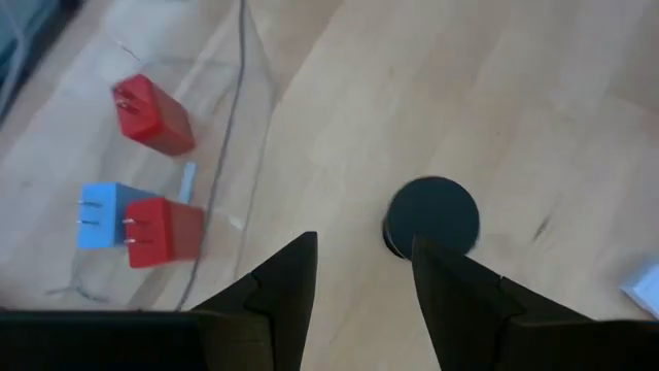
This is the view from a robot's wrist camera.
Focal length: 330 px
The along-axis distance from the fingertips to the black round disc works out to 5.9 centimeters.
To point right at the red plug block near (154,123), I need to shift 13.9 centimeters left and 1.8 centimeters up.
Along where the gripper points, the separation between its tips and the blue plug block near (106,197) is 11.8 centimeters.
